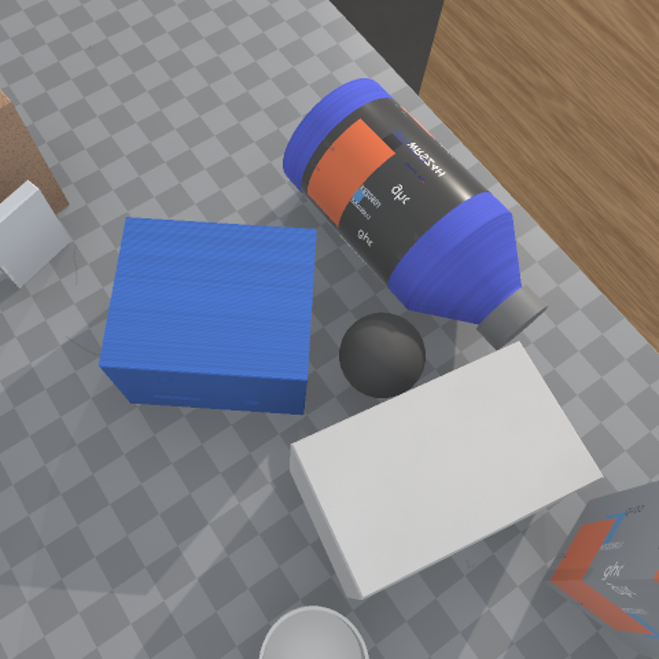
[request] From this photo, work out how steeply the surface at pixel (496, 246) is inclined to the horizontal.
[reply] 37 degrees
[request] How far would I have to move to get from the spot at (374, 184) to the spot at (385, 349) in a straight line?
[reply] 0.07 m
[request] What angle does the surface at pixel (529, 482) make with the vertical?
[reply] 90 degrees
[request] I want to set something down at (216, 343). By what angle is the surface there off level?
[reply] 0 degrees
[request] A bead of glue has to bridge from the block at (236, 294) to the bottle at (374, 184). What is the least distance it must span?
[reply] 0.02 m
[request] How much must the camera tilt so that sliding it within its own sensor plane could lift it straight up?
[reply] 68 degrees
